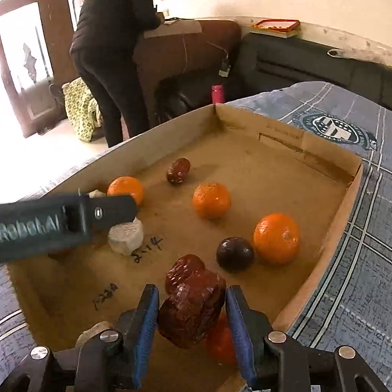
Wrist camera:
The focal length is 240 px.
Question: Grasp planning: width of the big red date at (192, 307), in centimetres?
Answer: 2.6 centimetres.

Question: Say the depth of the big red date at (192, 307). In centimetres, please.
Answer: 10.6 centimetres.

